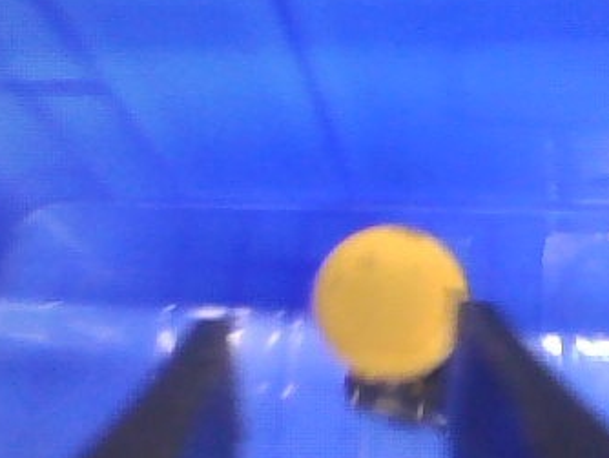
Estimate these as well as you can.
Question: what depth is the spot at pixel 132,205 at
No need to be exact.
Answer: 12 inches.

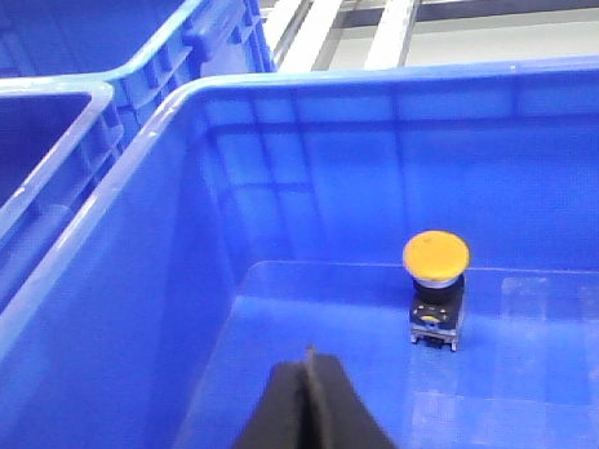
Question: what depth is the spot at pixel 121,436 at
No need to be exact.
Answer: 13 inches.

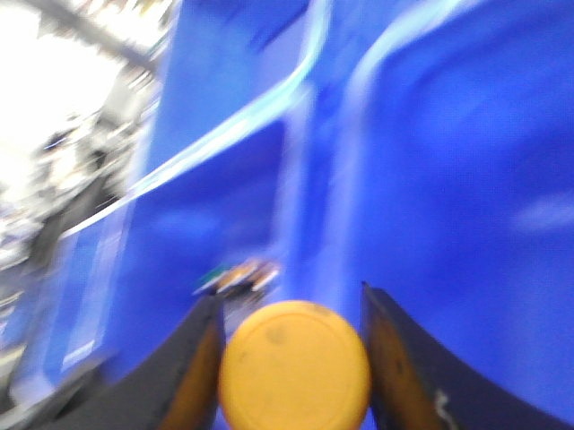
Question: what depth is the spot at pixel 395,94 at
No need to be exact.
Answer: 9 inches.

